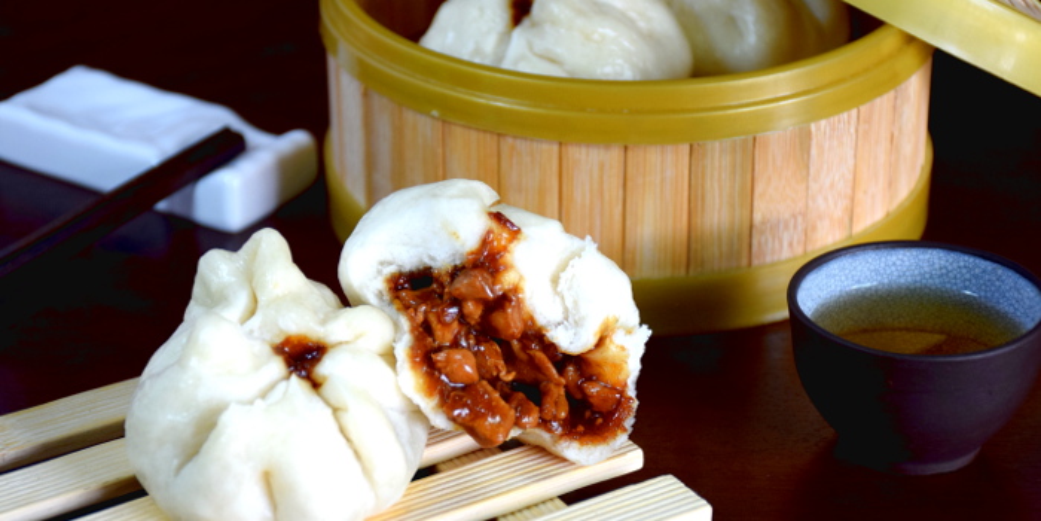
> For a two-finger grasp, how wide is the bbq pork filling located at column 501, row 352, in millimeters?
about 29 millimeters
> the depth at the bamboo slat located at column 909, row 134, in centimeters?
about 58.5 centimeters
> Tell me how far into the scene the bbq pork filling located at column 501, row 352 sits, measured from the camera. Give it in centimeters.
about 49.2 centimeters
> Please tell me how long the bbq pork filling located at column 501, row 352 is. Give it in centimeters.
about 5.9 centimeters
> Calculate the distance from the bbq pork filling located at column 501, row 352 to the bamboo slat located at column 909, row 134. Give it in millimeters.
about 157 millimeters
